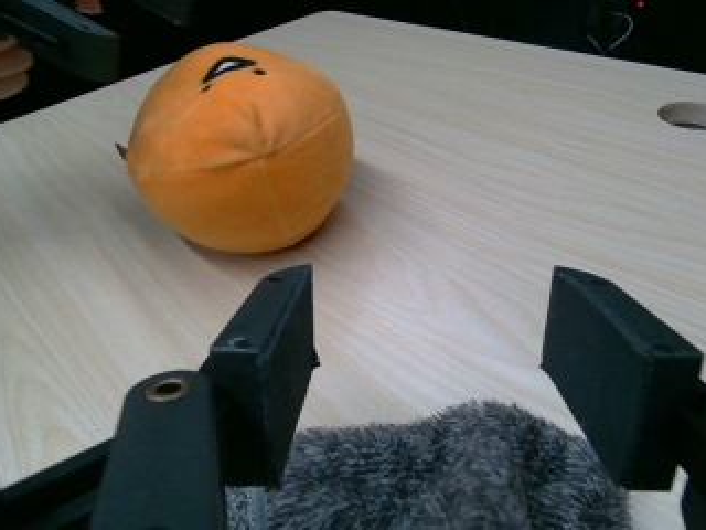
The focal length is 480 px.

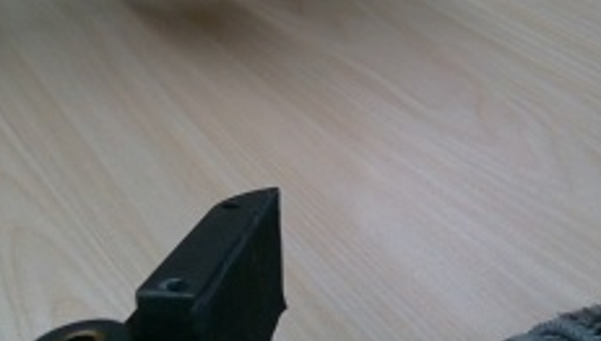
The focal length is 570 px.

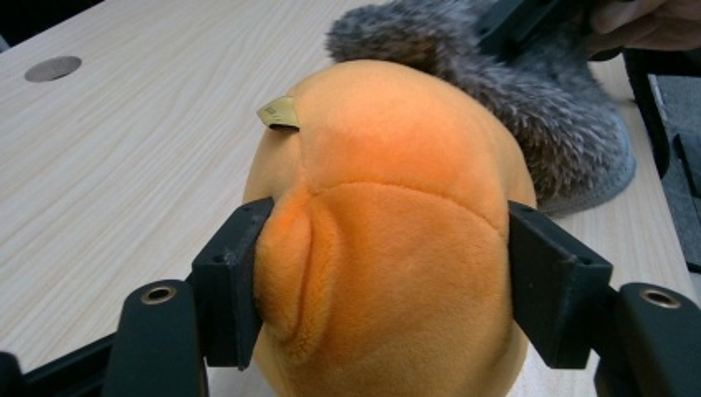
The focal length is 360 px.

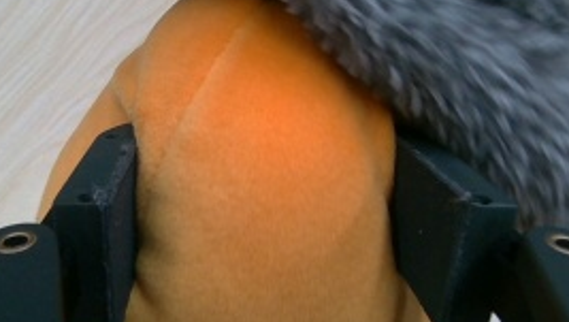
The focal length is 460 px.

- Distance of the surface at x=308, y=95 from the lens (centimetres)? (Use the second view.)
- 26.5 cm
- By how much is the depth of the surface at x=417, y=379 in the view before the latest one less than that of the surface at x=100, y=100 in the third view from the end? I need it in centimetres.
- 20.9 cm
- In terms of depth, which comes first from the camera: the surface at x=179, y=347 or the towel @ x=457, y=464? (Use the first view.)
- The towel @ x=457, y=464
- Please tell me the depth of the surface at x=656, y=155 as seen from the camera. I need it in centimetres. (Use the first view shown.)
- 31.8 cm
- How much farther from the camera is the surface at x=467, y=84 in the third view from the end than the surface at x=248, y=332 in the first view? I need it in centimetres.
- 17.7 cm
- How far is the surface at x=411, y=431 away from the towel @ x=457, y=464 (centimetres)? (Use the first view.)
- 2.2 cm
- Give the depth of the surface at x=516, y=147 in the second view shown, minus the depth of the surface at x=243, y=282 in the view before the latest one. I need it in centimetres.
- 14.7 cm
